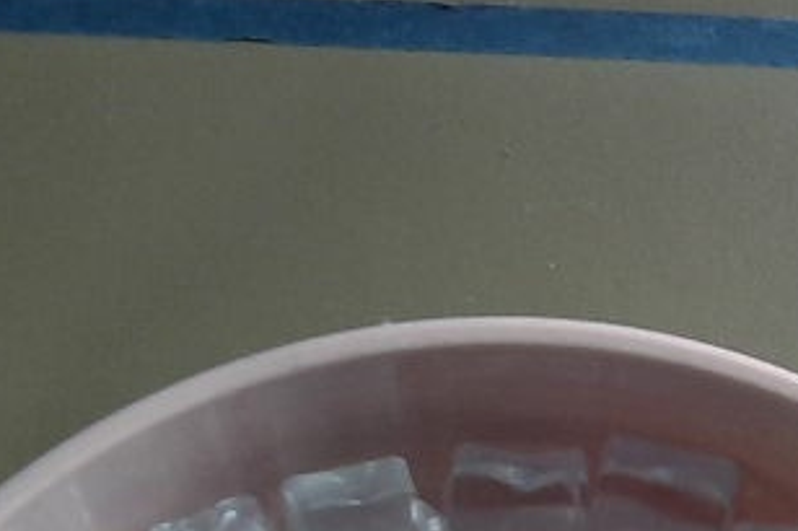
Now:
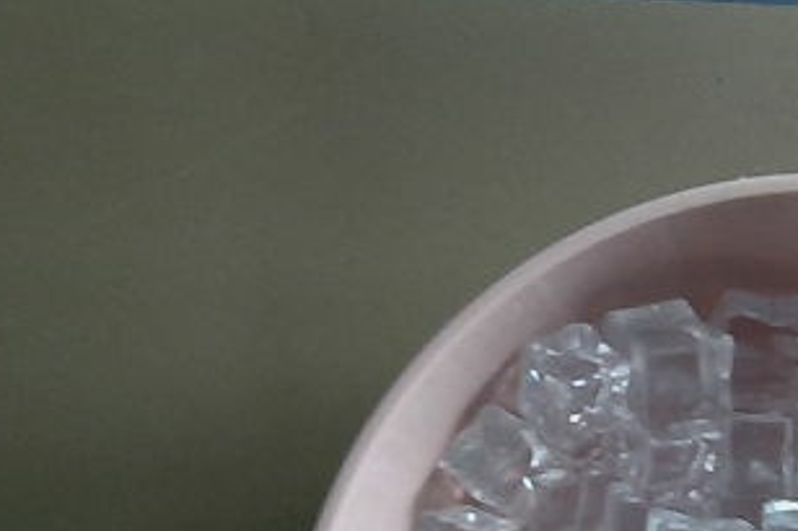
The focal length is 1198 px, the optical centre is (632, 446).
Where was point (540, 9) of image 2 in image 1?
[272, 63]
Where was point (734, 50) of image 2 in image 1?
[522, 116]
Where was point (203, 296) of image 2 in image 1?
out of view
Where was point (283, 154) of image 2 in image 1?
out of view
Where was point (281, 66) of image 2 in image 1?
out of view
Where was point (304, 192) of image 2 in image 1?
out of view
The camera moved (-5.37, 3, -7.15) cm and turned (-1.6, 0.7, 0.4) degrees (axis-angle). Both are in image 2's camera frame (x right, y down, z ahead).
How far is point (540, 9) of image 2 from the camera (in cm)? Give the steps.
Match in image 1: (272, 63)
Lens distortion: small
Corrected for the turn = (272, 63) rotated by (1.6, -0.7, -0.4) degrees = (250, 27)
Disparity in x = 250 - 540 = -290 px
Pixels from centre = 250 - 632 = -382 px
Depth = (focal length × move right - pixels from centre × move ahead) / disparity = (1198 × (-5.37) - (-382) × (-7.15)) / (-290) = (-6433.26 - 2731.3) / (-290) = -9164.56 / (-290) = 31.6 cm
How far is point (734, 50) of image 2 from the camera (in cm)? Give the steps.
Match in image 1: (522, 116)
Lens distortion: small
Corrected for the turn = (522, 116) rotated by (1.6, -0.7, -0.4) degrees = (504, 80)
Disparity in x = 504 - 734 = -230 px
Pixels from centre = 504 - 632 = -128 px
Depth = (focal length × move right - pixels from centre × move ahead) / disparity = (1198 × (-5.37) - (-128) × (-7.15)) / (-230) = (-6433.26 - 915.2) / (-230) = -7348.46 / (-230) = 31.9 cm
